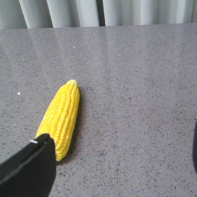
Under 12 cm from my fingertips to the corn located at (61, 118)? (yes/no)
no
